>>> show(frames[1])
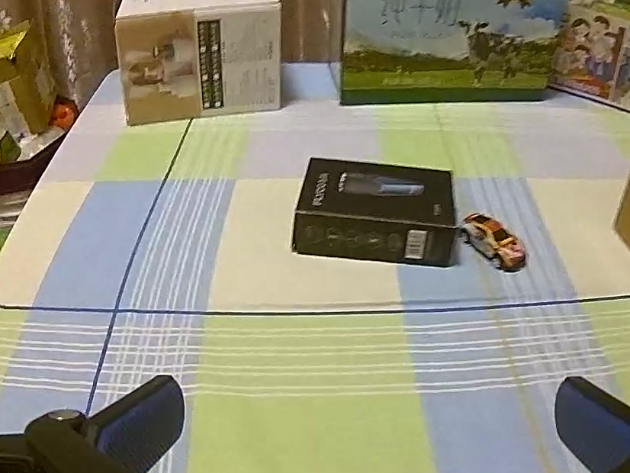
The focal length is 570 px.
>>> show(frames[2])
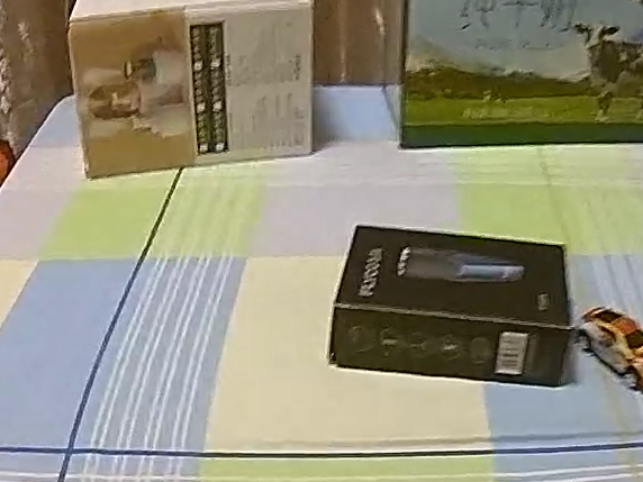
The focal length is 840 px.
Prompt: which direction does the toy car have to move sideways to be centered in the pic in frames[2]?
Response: left

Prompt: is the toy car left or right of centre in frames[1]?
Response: right

